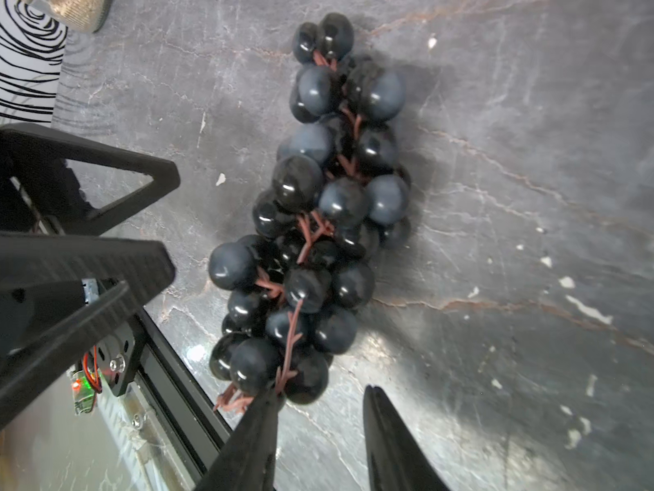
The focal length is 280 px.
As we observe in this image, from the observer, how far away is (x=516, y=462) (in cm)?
11.0

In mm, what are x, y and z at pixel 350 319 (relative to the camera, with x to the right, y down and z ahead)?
(9, 27, 106)

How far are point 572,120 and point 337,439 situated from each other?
17.0 centimetres

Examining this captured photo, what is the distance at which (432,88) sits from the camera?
126 millimetres

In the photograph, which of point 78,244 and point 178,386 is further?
point 178,386

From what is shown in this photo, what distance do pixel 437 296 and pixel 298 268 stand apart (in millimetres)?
66

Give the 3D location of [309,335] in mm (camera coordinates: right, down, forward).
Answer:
(-7, 32, 103)

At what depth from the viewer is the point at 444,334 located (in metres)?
0.123

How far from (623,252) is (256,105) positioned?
0.190 metres

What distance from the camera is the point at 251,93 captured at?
0.595ft

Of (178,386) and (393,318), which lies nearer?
(393,318)

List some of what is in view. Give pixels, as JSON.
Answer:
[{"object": "brown stem", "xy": [232, 399]}]

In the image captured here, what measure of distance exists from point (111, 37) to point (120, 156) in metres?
0.234

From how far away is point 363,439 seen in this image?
0.462ft

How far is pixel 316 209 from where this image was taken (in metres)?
0.103

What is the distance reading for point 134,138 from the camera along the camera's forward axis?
0.256 meters

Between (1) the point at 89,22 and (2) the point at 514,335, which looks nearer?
(2) the point at 514,335

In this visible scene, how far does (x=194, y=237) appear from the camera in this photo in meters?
0.209
